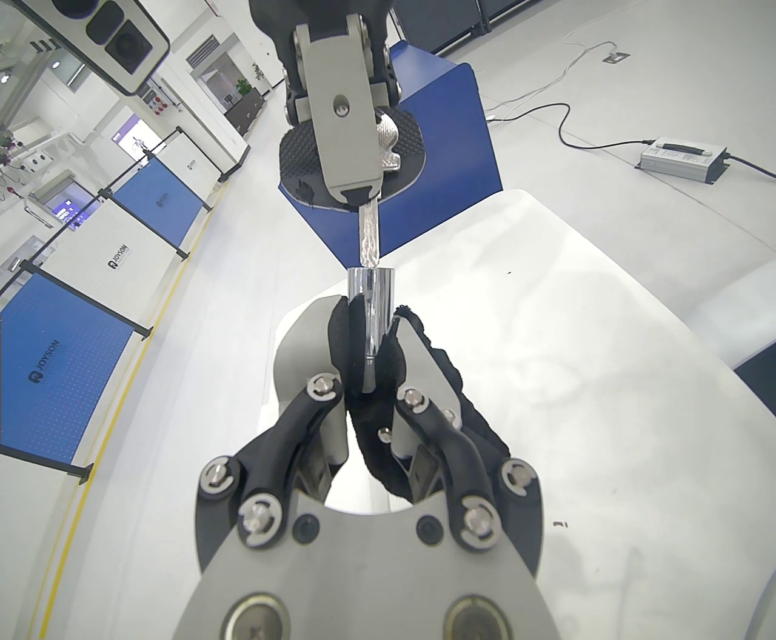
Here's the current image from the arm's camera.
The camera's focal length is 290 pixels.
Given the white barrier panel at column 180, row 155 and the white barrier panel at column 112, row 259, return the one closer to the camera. the white barrier panel at column 112, row 259
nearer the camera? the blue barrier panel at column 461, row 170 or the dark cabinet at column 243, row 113 the blue barrier panel
